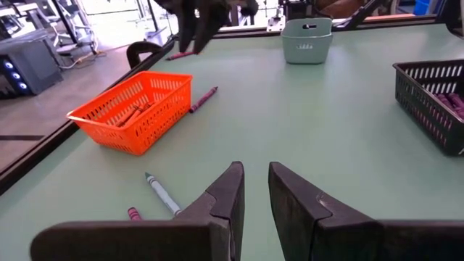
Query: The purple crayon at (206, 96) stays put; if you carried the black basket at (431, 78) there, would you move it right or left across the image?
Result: Left
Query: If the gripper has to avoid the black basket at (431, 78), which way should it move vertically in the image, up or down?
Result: Down
